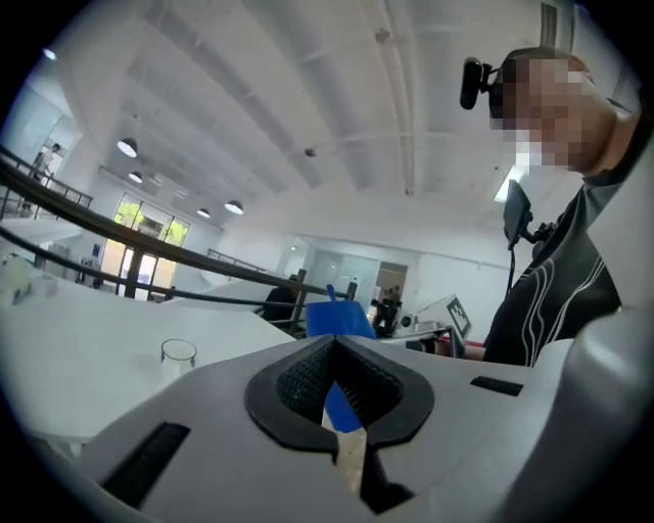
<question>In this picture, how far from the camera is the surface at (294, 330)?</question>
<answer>1.68 m</answer>
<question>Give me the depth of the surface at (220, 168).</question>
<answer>4.07 m</answer>
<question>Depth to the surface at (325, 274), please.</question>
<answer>5.91 m</answer>
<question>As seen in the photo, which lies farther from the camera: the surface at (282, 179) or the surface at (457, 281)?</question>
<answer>the surface at (282, 179)</answer>
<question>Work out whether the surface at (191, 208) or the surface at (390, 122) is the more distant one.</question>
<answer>the surface at (191, 208)</answer>
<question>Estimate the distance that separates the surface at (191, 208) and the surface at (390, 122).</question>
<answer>7.80 m</answer>
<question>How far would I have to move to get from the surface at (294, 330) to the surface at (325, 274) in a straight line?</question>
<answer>4.24 m</answer>
